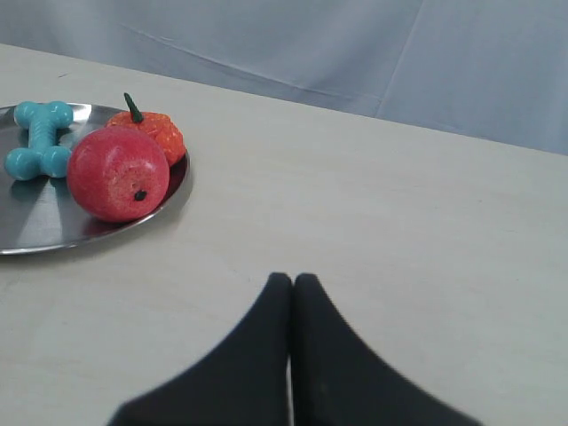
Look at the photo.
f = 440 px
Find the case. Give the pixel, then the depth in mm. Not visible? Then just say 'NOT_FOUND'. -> NOT_FOUND
